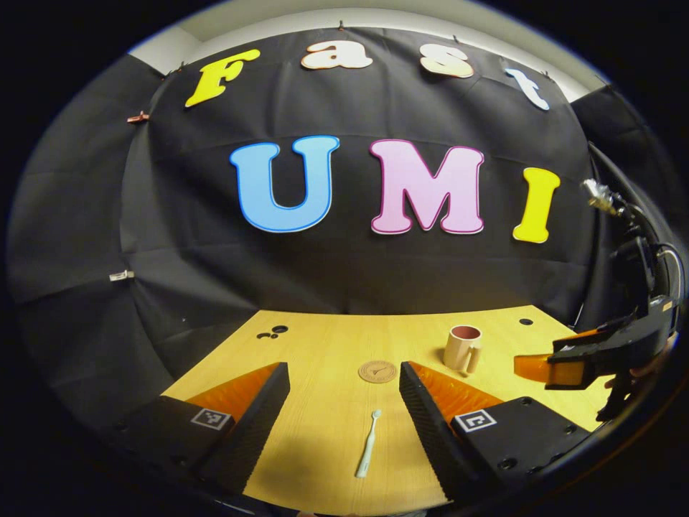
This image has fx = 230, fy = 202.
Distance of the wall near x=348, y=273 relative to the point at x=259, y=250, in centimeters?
28.8 centimeters
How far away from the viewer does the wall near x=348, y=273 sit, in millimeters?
702 millimeters
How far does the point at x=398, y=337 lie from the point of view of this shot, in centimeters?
60.4 centimeters
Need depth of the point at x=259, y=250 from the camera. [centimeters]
67.9 centimeters
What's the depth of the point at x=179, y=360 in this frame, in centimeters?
58.2 centimeters
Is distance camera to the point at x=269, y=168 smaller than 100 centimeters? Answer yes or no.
Yes
